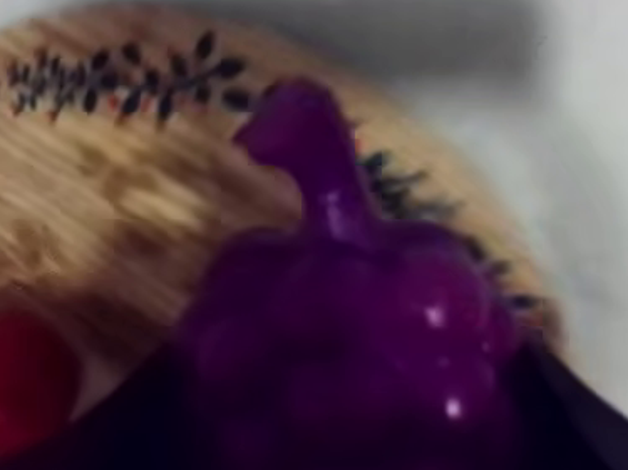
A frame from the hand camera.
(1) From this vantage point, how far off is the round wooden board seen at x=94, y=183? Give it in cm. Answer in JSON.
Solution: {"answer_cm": 18.9}
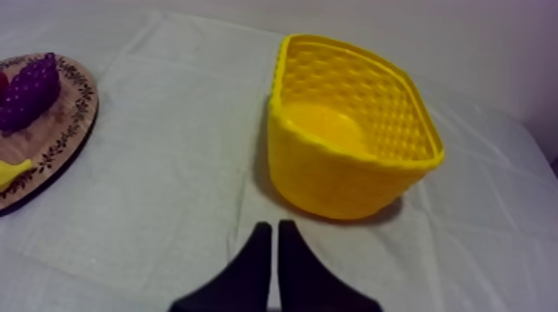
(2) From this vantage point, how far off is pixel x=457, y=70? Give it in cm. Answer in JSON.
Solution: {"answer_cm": 65.5}
